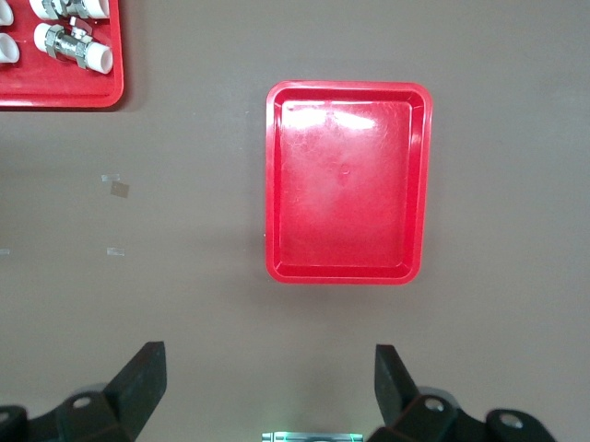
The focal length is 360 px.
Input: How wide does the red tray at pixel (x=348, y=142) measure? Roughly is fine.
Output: 260 mm
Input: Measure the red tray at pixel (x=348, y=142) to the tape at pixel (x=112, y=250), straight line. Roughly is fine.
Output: 459 mm
